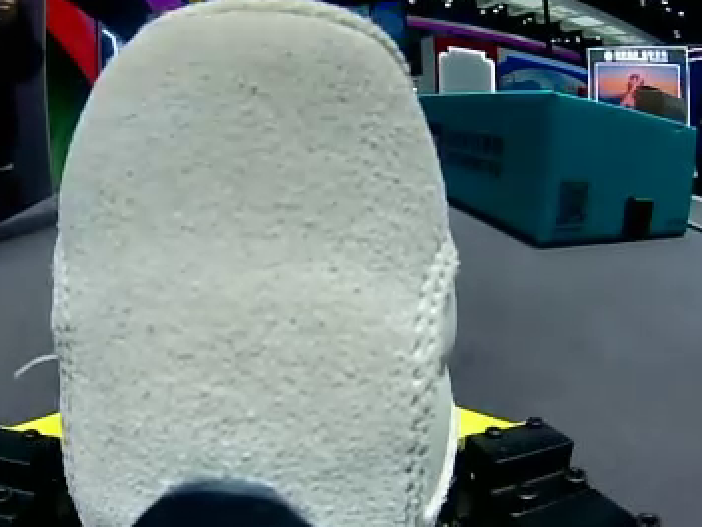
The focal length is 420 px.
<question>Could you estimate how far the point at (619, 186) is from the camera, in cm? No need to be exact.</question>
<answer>38 centimetres</answer>
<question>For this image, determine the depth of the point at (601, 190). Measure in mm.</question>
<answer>372 millimetres</answer>
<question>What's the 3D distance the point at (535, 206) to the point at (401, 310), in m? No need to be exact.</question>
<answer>0.36 metres</answer>
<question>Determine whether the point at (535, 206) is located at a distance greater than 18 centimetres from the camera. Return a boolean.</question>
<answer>true</answer>
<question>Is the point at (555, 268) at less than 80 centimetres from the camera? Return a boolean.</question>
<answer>true</answer>
